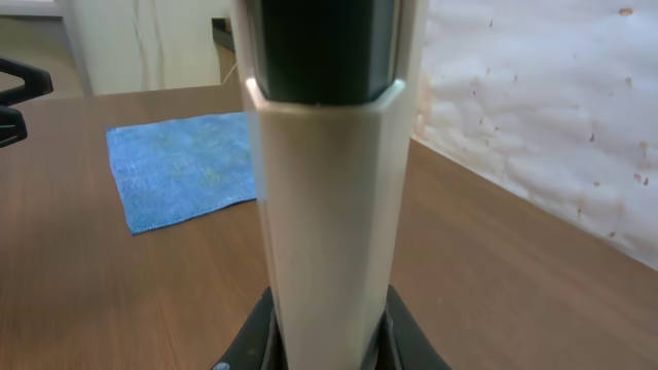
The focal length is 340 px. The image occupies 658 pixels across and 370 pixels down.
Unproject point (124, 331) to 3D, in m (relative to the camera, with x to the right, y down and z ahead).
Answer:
(-0.161, 0.115, 0.266)

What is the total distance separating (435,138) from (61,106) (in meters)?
0.71

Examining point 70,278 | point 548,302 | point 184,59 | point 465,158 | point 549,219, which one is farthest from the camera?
point 184,59

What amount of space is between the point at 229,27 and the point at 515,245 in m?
1.44

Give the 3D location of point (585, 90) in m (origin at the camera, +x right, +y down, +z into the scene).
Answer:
(0.312, -0.117, 0.403)

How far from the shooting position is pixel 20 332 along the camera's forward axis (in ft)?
0.85

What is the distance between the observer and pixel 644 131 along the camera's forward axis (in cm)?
36.7

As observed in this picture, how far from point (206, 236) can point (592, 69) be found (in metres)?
0.48

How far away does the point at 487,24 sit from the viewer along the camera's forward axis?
0.48 metres

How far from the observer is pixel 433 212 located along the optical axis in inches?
17.43

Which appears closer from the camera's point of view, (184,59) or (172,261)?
(172,261)

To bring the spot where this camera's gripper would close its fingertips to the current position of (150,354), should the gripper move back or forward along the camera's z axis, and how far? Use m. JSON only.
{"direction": "forward", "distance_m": 0.153}

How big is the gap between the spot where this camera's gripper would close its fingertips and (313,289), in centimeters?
4.2

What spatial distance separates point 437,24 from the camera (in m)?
0.55

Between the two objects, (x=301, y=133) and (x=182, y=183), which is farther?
(x=182, y=183)

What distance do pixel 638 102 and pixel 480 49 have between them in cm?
20.7

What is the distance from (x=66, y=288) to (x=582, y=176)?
1.894ft

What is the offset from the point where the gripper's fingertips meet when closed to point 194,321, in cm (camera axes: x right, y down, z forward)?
(-11.0, 8.1, 17.9)

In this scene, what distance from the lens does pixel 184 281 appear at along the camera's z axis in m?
0.31

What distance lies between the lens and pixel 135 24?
1296 mm

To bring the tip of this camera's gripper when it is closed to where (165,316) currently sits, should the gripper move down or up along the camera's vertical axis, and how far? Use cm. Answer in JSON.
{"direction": "down", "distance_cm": 7.7}

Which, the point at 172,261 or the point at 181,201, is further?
the point at 181,201

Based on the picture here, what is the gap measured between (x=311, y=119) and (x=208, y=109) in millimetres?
694

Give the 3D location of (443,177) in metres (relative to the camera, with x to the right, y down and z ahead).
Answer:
(0.181, -0.016, 0.523)

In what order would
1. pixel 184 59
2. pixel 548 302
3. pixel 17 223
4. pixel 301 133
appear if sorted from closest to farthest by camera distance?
pixel 301 133 → pixel 548 302 → pixel 17 223 → pixel 184 59

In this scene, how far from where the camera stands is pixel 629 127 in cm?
37.6

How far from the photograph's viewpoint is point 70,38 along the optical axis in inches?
44.52
